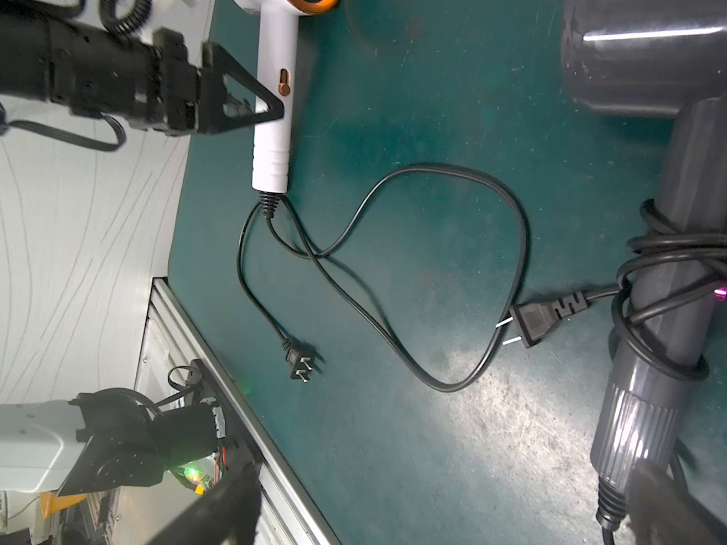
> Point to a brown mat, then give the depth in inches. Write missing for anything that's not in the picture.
missing
> What's the depth of the dark green mat at (412, 63) in this frame? Reply in plain English. Write missing for anything that's not in the picture.
The depth is 12.1 inches.
> For this photo, is the surface at (31, 317) or the grey dryer at (700, 207) closer to the camera? Reply in plain English. Write missing for anything that's not in the picture.
I'd say the grey dryer at (700, 207).
> Find the white hair dryer and give the pixel. Write missing for anything that's not in the picture.
(273, 159)
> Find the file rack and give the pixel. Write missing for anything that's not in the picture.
missing
